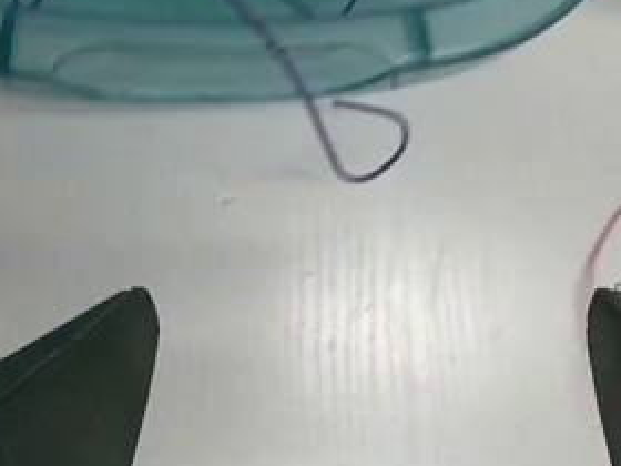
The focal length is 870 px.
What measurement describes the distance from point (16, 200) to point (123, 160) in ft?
0.11

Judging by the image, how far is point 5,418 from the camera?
9.6cm

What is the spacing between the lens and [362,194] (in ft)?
0.99

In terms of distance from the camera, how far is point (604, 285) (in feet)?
1.05

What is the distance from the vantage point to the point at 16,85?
0.21 metres

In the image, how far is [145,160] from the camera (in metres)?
0.29

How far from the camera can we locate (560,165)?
1.046 feet

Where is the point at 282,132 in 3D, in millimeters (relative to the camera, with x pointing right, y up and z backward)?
(-9, 34, -298)

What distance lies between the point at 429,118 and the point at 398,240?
4.5 cm

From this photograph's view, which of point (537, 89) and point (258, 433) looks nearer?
point (258, 433)

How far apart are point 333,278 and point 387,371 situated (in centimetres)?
3.7

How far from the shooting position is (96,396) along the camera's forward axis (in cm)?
12.4

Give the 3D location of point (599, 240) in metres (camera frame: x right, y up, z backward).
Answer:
(0.109, -0.003, -0.320)

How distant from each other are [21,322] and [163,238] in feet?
0.17

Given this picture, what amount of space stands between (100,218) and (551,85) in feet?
0.55

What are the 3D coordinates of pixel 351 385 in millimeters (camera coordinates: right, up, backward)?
(14, -52, -298)

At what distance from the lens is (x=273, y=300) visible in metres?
0.29

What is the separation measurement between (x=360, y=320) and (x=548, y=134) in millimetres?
100

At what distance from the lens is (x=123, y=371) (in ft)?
0.45
